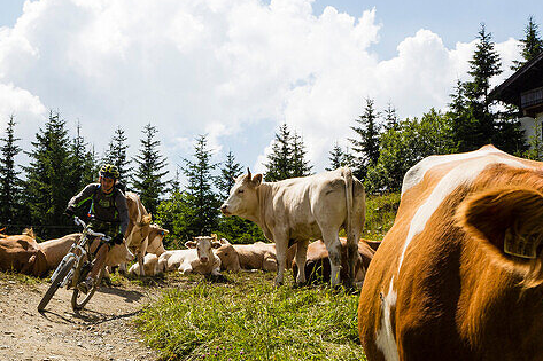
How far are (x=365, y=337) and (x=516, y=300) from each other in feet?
5.30

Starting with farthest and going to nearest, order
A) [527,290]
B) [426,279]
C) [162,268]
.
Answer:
[162,268]
[426,279]
[527,290]

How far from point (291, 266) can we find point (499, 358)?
593 inches

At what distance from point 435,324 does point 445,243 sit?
38 cm

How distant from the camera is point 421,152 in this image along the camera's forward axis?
180ft

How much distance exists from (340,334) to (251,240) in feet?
103

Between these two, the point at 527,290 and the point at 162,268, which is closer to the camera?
the point at 527,290

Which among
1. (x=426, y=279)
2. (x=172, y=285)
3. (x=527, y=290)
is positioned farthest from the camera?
(x=172, y=285)

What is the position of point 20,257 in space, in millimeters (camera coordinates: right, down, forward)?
(-6200, 1889, 15639)

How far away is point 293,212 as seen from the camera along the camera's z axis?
14292 mm

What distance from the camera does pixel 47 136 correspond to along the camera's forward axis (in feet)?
154

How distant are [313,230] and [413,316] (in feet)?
37.0

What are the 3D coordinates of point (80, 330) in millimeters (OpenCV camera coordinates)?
(-3002, 2379, 10063)

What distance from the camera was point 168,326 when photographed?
30.2ft

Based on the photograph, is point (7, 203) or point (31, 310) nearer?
point (31, 310)

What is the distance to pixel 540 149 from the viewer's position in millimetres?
42972

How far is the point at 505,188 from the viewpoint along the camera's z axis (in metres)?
2.50

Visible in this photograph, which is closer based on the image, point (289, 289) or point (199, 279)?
point (289, 289)

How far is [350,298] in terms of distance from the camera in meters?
10.1

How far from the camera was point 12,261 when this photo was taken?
15564mm

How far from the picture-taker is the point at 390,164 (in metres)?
52.4

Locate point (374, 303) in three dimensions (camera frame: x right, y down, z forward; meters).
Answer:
(0.57, 0.70, 3.88)

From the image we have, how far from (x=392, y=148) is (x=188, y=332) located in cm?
4869
